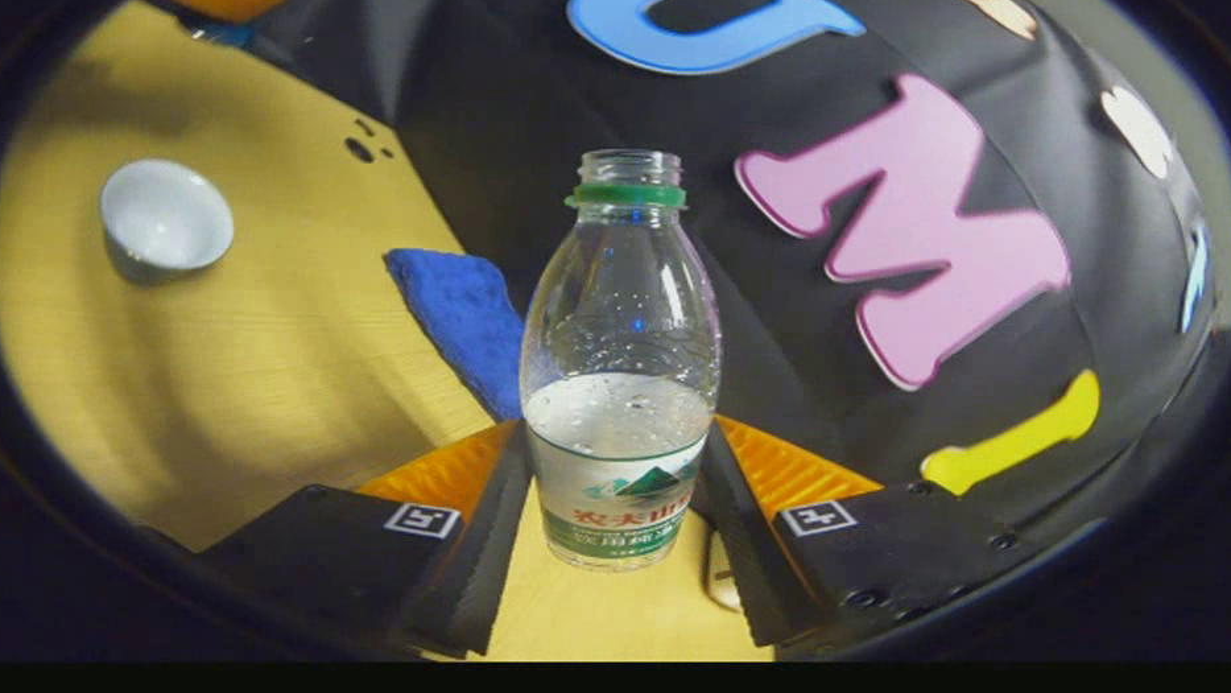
> Looking at the picture, what's the actual width of the bottle? (Unit: cm) Number only.
5.9
